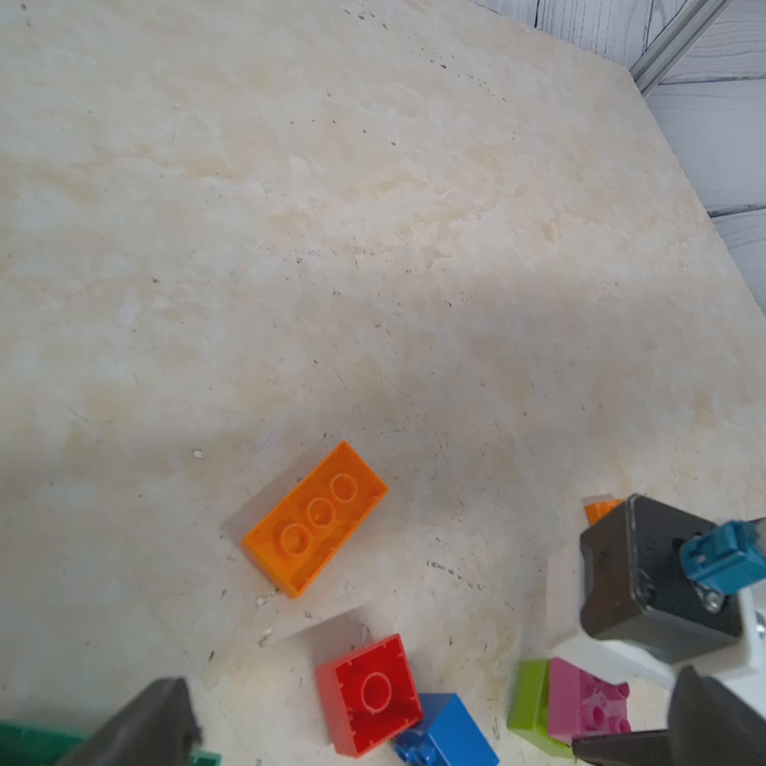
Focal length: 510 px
1. To drag the green brick seen at (x=3, y=764) toward the middle of the image, which side of it do you hold, left or right?
Right.
2. Which side of the green brick seen at (x=3, y=764), right or left in the camera view, faces away from the red brick seen at (x=370, y=690)?
Left.
